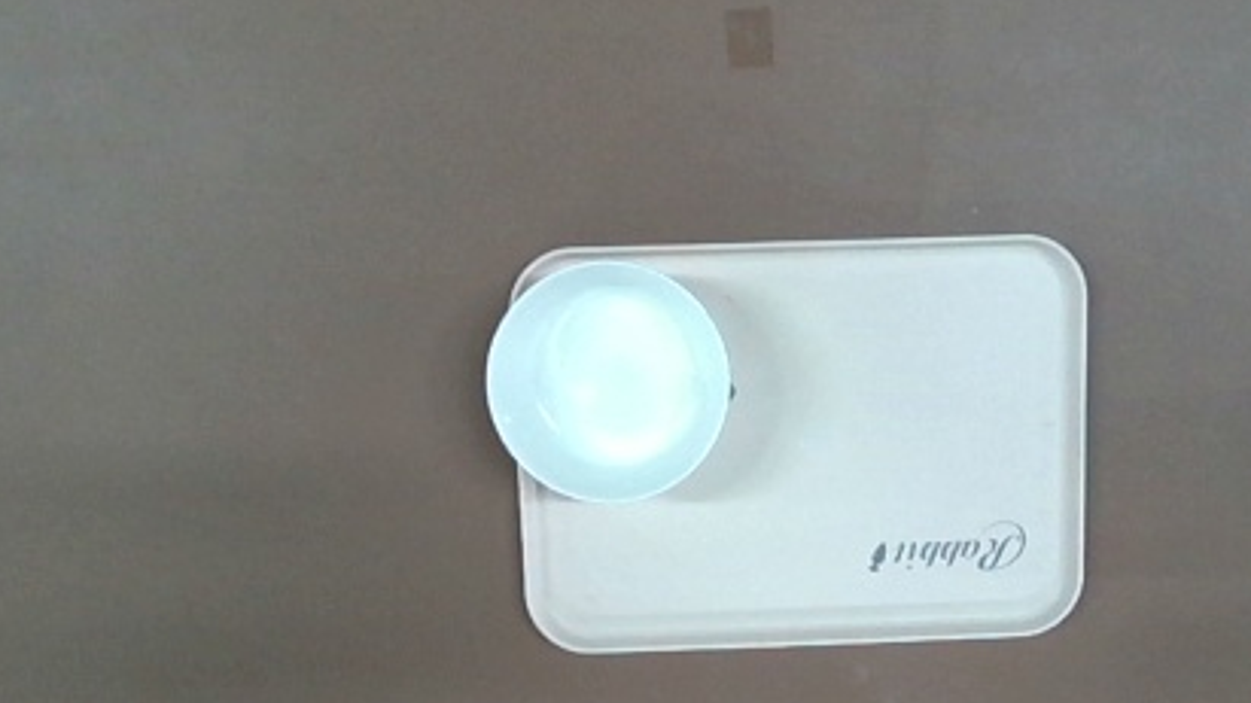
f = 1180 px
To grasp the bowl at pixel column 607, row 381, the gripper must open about 12.0 centimeters.
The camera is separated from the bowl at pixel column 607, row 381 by 61.4 centimeters.
